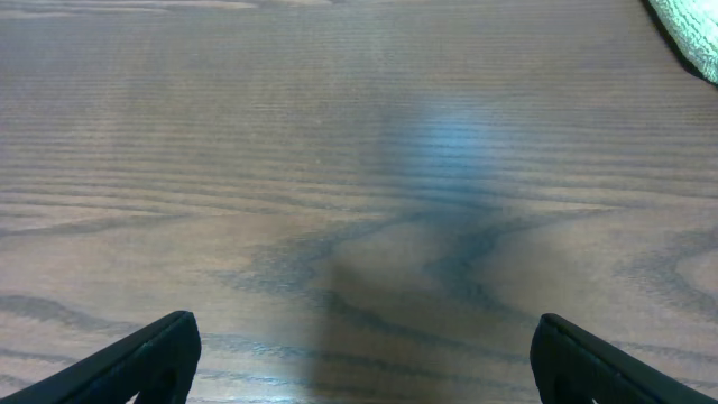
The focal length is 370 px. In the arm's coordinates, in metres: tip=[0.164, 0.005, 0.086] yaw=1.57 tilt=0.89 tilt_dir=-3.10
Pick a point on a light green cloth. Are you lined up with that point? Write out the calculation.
Light green cloth: pixel (689, 33)
Where the gripper would land if lowered straight down: (368, 349)
Offset right in the image ≈ 0.209 m
Offset up in the image ≈ 0.191 m
Image right, in the arm's axes = (cos(yaw), sin(yaw)) = (cos(1.57), sin(1.57)) = (0.001, 1.000)
Image up, in the arm's axes = (-sin(yaw), cos(yaw)) = (-1.000, 0.001)
Move = offset right × image right + offset up × image up = 0.209 × (0.001, 1.000) + 0.191 × (-1.000, 0.001) = (-0.191, 0.209) m
Goal = tip + move = (0.164, 0.005) + (-0.191, 0.209) = (-0.027, 0.214) m
Distance to move = √((-0.191)² + 0.209²) = 0.283 m
Lined up (within 0.02 m)? 0.283 ≥ 0.02, so no
